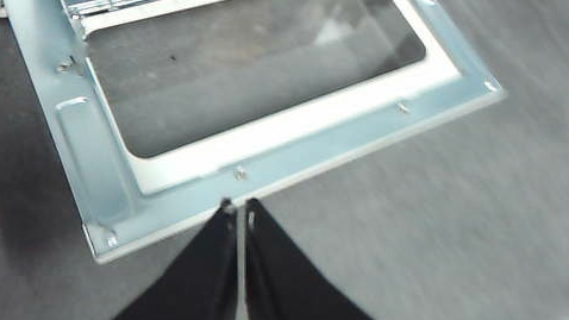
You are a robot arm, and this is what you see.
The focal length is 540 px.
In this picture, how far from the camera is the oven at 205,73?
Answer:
14.7in
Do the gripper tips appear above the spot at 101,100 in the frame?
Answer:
no
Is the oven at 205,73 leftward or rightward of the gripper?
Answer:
left
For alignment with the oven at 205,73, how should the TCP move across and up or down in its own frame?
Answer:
left 1.0in, then down 2.0in
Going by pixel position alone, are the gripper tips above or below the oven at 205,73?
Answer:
below
